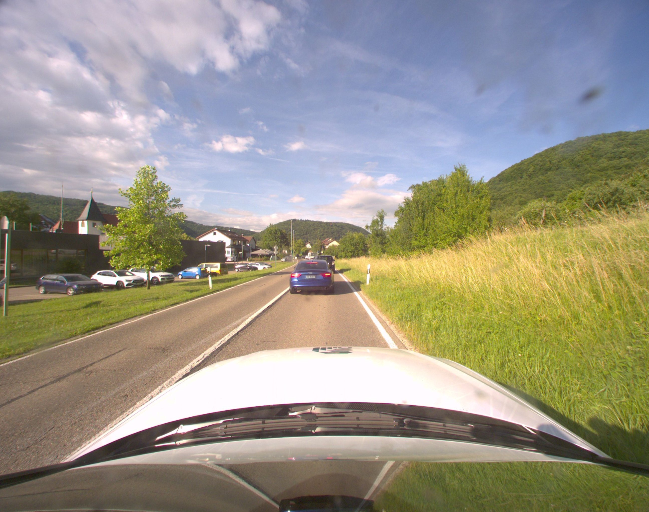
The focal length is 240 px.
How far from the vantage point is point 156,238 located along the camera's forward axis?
15.9 m

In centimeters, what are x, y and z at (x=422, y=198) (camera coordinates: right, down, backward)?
(739, -437, -1923)

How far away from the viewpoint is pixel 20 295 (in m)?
17.4

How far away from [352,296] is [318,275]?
1476mm

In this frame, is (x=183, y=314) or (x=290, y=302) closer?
(x=183, y=314)

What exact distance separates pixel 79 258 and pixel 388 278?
36404 millimetres

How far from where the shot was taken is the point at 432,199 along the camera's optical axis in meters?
20.5

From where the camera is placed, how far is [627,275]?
4.34 metres

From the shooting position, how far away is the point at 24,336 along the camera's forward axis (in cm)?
578

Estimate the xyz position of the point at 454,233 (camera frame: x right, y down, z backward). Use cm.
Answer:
(647, -109, -1251)

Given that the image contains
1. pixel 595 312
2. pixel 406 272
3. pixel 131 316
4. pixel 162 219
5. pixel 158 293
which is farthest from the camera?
pixel 162 219

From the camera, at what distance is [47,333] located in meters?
6.04

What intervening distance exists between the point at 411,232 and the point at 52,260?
3551cm

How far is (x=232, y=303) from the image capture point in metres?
8.01

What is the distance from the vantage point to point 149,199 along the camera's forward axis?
52.9 feet

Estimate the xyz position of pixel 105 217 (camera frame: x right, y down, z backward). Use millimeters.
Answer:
(-71099, -11605, -77114)

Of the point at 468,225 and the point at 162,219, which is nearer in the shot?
the point at 468,225

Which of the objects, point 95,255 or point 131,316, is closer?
point 131,316

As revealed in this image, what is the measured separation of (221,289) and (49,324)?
220 inches

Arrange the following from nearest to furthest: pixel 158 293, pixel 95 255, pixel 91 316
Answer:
1. pixel 91 316
2. pixel 158 293
3. pixel 95 255

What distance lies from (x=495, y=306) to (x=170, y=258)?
17709 mm

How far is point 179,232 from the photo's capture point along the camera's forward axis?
17.4m

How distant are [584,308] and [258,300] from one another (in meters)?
7.89
